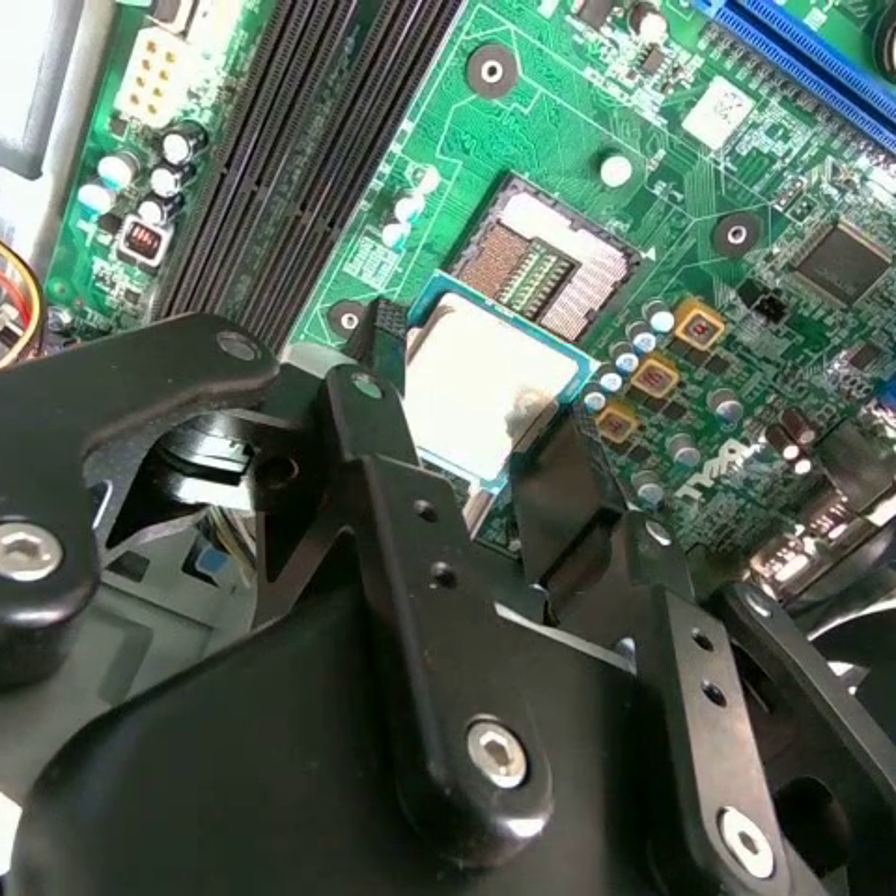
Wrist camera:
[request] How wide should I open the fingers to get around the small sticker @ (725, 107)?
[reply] 0.4 inches
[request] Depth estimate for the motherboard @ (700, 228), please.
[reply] 7.5 inches
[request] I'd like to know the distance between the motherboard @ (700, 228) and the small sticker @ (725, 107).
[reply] 1.2 inches
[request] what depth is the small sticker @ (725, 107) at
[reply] 6.8 inches
